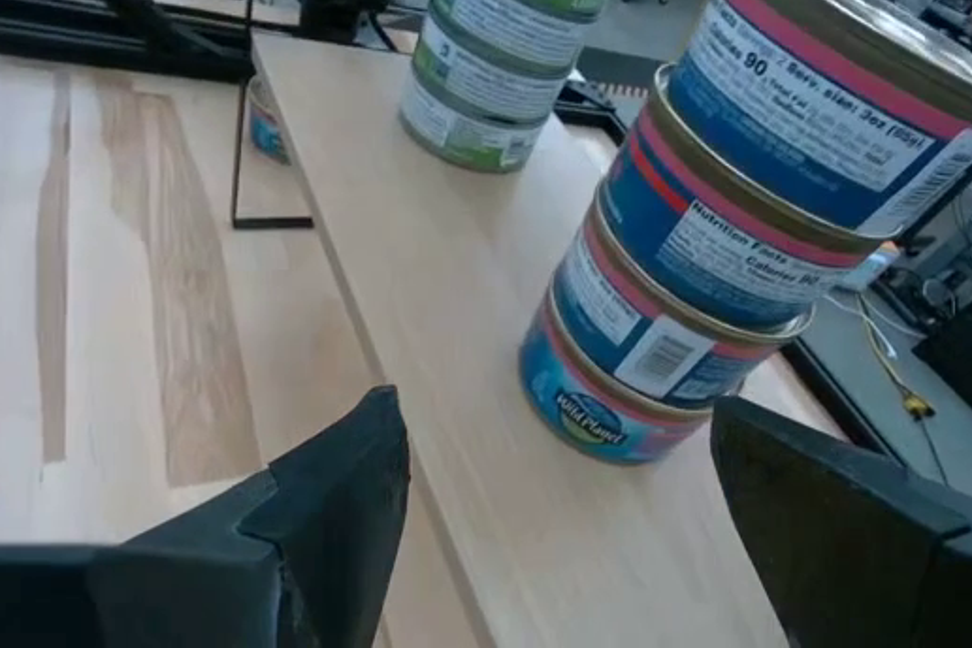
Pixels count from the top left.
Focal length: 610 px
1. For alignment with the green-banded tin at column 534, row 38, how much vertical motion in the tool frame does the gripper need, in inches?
Viewed through the wrist-mounted camera, the green-banded tin at column 534, row 38 is displaced vertically from the gripper's boresight by 3.0 inches up.
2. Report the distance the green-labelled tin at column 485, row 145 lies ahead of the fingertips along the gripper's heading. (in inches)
Measured along the approach axis, the fingertips are short of the green-labelled tin at column 485, row 145 by 9.9 inches.
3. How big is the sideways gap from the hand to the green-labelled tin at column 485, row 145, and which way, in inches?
The lateral move that lines the hand up with the green-labelled tin at column 485, row 145 is 1.0 inches left.
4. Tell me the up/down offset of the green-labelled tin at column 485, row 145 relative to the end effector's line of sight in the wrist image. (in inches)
In the end effector frame, the vertical misalignment between the approach axis and the green-labelled tin at column 485, row 145 is 0.9 inches up.
